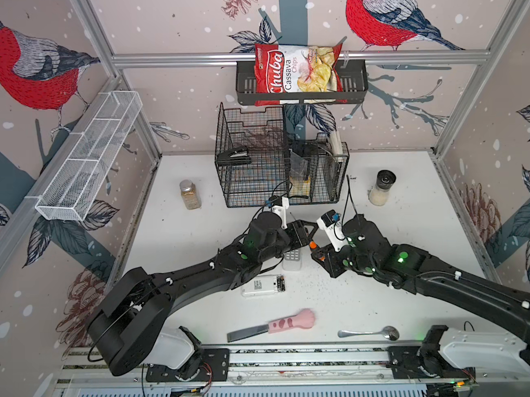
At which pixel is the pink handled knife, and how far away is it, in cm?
(303, 318), 80.4 cm
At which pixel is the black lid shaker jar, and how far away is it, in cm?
(378, 195), 102.9 cm
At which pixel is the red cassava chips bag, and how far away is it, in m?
(279, 69), 0.879 m
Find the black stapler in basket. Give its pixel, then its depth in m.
(240, 157), 0.909 m
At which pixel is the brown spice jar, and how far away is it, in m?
(191, 199), 1.018 m
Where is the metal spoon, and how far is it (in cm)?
(390, 332), 80.7 cm
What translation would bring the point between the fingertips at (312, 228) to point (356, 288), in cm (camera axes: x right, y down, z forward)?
13.5, 19.0, 5.9
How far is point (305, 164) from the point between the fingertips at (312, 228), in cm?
25.0
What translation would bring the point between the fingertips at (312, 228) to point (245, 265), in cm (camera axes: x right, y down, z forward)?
-16.2, 4.6, -19.5
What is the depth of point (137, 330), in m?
0.424
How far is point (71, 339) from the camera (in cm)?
77.8
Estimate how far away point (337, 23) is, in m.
0.897
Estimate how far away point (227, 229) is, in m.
1.011
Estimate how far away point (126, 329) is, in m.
0.427
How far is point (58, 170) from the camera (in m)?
0.697
